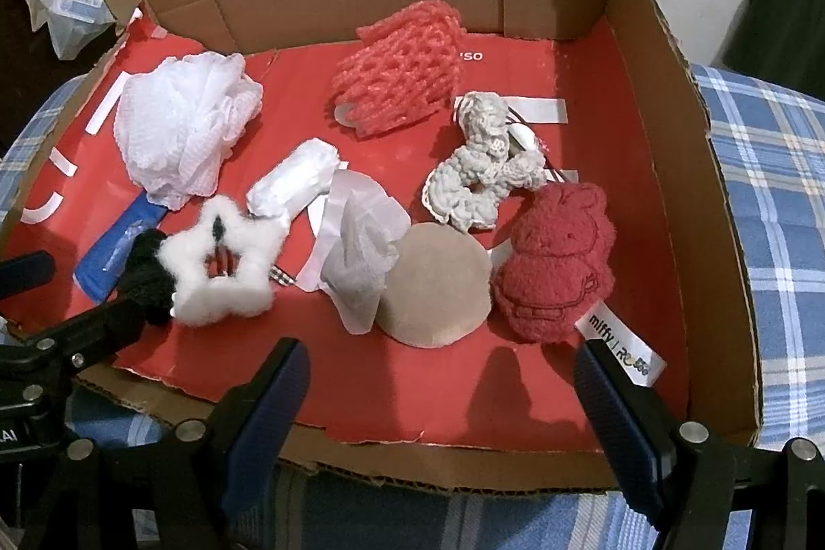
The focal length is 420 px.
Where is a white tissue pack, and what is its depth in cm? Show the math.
Location: (296, 183)
Edge pixels: (256, 217), (336, 149)
Size in the image = √((336 - 256)² + (217 - 149)²) = 105 px
True size ≈ 5.0 cm
Distance from the camera = focal length · true size / size in the image = 420 · 5.0 / 105 = 20.0 cm
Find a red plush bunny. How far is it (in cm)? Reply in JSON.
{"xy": [555, 263], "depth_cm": 14.6}
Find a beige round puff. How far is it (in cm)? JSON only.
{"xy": [435, 293], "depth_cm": 16.6}
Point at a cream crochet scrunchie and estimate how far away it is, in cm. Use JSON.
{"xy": [483, 170], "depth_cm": 17.6}
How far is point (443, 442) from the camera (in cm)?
14.3
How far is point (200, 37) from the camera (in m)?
0.281
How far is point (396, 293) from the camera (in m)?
0.170
